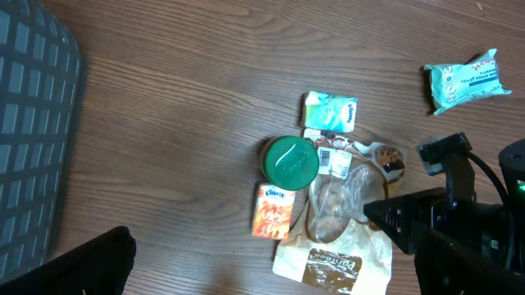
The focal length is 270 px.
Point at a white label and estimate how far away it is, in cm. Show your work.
Location: (334, 158)
Edges: (330, 175), (335, 150)
Size in the image = √((335 − 330)² + (175 − 150)²) = 25 px
True size ≈ 3.8 cm
Distance from the camera = focal length × true size ÷ size in the image = 270 × 3.8 ÷ 25 = 41.0 cm
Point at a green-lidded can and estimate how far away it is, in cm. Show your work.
Location: (289, 152)
Edges: (261, 163), (318, 163)
Size in the image = 318 − 261 = 57 px
True size ≈ 6.8 cm
Distance from the camera = focal length × true size ÷ size in the image = 270 × 6.8 ÷ 57 = 32.2 cm
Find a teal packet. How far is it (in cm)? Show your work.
Location: (463, 83)
Edges: (431, 89), (498, 73)
Size in the image = √((498 − 431)² + (89 − 73)²) = 69 px
True size ≈ 9.5 cm
Distance from the camera = focal length × true size ÷ size in the image = 270 × 9.5 ÷ 69 = 37.2 cm
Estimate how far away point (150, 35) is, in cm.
37.3
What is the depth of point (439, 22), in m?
0.417
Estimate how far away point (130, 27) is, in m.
0.370
